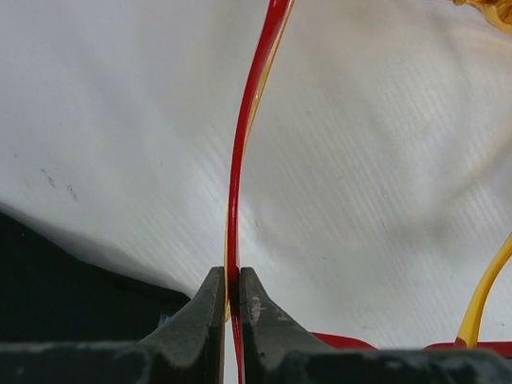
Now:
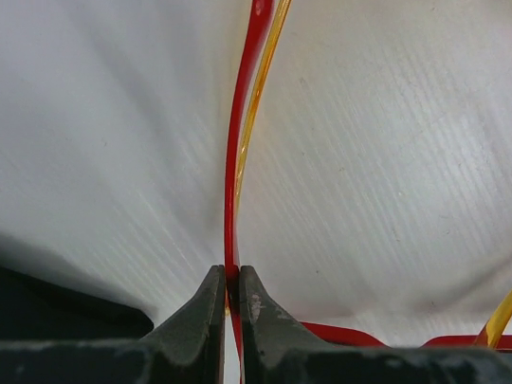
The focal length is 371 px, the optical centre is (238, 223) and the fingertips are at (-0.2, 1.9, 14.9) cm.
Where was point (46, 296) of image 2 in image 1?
[114, 281]
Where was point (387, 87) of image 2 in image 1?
[371, 116]
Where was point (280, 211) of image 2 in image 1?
[294, 211]
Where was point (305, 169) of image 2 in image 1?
[313, 178]
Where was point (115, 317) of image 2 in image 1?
[166, 298]
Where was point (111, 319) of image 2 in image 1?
[163, 299]
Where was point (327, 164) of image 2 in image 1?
[329, 174]
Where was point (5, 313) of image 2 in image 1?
[82, 295]
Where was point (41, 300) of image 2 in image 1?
[111, 284]
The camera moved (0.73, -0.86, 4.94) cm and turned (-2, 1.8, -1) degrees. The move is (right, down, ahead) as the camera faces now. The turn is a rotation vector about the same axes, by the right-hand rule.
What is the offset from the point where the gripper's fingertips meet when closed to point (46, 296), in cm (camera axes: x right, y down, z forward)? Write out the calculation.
In image 1: (114, 281)
Lens distortion: small
With the camera's turn undone = (114, 281) rotated by (2, -1.8, 1) degrees = (101, 266)
Shift in x = 101 - 46 = 55 px
Pixels from centre = 101 - 238 = -137 px
Depth = (focal length · move right - pixels from centre · move ahead) / shift = (371 · 0.73 - (-137) · 4.94) / 55 = (270.83 - (-676.78)) / 55 = 947.61 / 55 = 17.2 cm
Right of the camera = (x - centre x) · depth / focal length = (46 - 238) · 17.2 / 371 = -8.9 cm
Down from the camera = (y - centre y) · depth / focal length = (296 - 223) · 17.2 / 371 = 3.4 cm
From the fingertips = (right, down, depth) - fingertips = (-8.9, 3.4, 17.2) - (-0.2, 1.9, 14.9) = (-8.7, 1.5, 2.3) cm
Between the fingers? no
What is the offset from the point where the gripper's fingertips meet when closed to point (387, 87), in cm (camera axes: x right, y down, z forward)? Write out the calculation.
In image 1: (371, 116)
Lens distortion: small
With the camera's turn undone = (371, 116) rotated by (2, -1.8, 1) degrees = (361, 105)
Shift in x = 361 - 387 = -26 px
Pixels from centre = 361 - 238 = 123 px
Depth = (focal length · move right - pixels from centre · move ahead) / shift = (371 · 0.73 - 123 · 4.94) / (-26) = (270.83 - 607.62) / (-26) = -336.79 / (-26) = 13.0 cm
Right of the camera = (x - centre x) · depth / focal length = (387 - 238) · 13.0 / 371 = 5.2 cm
Down from the camera = (y - centre y) · depth / focal length = (87 - 223) · 13.0 / 371 = -4.8 cm
From the fingertips = (right, down, depth) - fingertips = (5.2, -4.8, 13.0) - (-0.2, 1.9, 14.9) = (5.4, -6.7, -1.9) cm
Between the fingers? no
